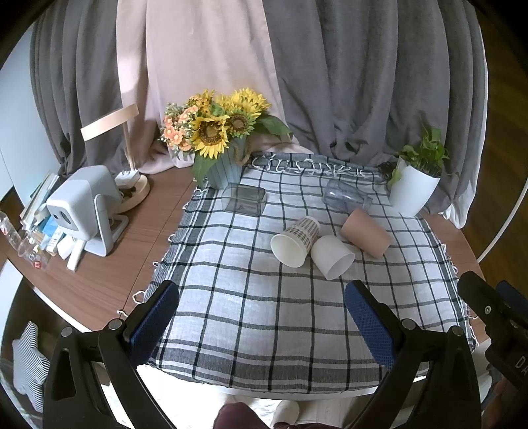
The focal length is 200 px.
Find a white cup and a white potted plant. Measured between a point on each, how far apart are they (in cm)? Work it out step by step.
White cup: pixel (332, 257), depth ≈ 32.6 cm
White potted plant: pixel (412, 188), depth ≈ 42.5 cm
Gap across the image ≈ 32.3 cm
Depth gap = 42.5 − 32.6 = 9.9 cm
Straight-line distance = √(gap across the image² + depth gap²) = √(32.3² + 9.9²) = 33.8 cm
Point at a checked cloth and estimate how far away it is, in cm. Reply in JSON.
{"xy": [251, 317], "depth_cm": 30.9}
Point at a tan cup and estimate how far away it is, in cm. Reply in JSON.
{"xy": [365, 233], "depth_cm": 37.4}
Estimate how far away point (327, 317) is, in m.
0.304
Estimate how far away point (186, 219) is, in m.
0.477
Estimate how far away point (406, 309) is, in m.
0.296
